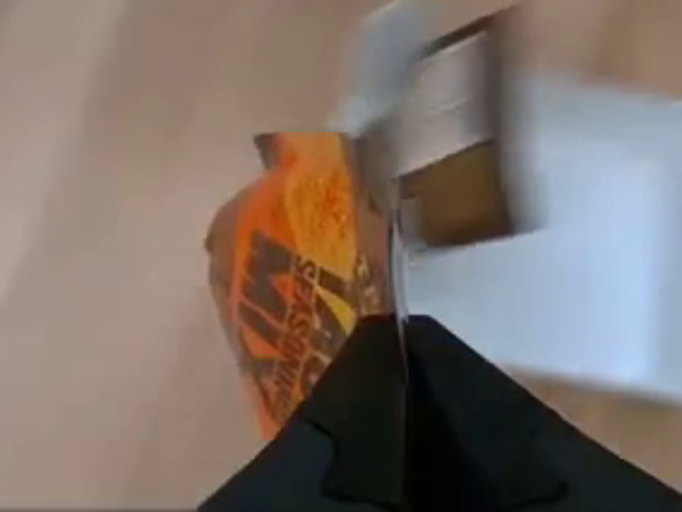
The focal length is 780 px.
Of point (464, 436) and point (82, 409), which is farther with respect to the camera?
point (82, 409)

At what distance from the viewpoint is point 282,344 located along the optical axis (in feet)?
0.460

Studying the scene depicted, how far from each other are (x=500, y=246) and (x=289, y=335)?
25.9 cm

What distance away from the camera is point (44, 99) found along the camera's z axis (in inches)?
13.45

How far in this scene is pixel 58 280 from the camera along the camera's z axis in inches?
13.05

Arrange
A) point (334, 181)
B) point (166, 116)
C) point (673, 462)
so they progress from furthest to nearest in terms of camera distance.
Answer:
point (673, 462)
point (166, 116)
point (334, 181)

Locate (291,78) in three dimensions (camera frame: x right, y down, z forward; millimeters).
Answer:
(-24, -86, 372)

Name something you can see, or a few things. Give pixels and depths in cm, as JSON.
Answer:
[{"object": "orange-brown packet", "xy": [310, 287], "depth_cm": 13.5}]

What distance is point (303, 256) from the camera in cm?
13.9

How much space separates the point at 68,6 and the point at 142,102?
0.057m

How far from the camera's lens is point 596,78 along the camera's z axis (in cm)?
41.3

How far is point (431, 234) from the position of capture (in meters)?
0.288

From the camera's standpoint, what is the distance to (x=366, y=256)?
128 mm

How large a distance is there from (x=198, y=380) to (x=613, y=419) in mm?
201

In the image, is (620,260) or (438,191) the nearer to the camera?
(438,191)

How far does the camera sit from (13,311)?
325 millimetres

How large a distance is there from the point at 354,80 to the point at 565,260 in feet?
0.450

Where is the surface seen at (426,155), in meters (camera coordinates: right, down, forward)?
(0.032, -0.039, 0.298)
